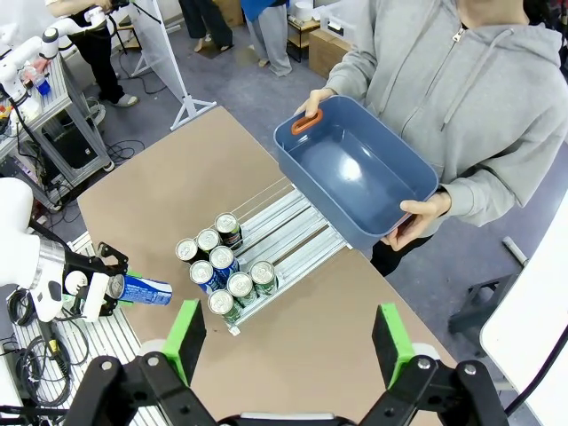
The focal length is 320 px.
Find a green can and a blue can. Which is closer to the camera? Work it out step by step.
Green can: pixel (222, 303), depth ≈ 61.9 cm
Blue can: pixel (125, 287), depth ≈ 52.9 cm
Comparison: 52.9 < 61.9
Closer: blue can
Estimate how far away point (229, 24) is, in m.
2.714
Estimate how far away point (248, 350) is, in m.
0.709
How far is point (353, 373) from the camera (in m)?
0.673
